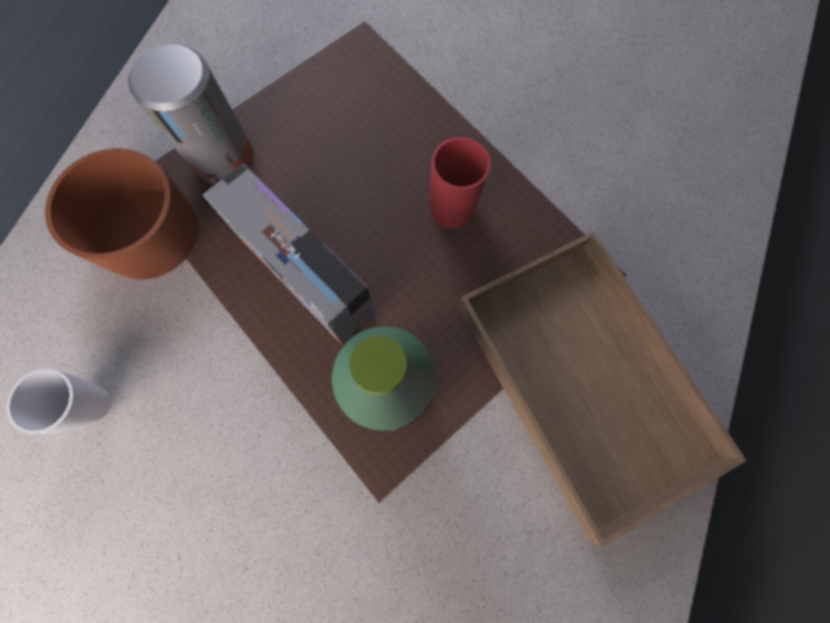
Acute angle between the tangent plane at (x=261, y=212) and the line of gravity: 90°
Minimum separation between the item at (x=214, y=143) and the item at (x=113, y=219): 2.3 cm
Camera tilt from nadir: 15°
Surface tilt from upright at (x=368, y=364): 90°
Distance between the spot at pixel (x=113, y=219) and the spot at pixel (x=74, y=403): 19.9 cm
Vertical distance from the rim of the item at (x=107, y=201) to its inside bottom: 6.2 cm
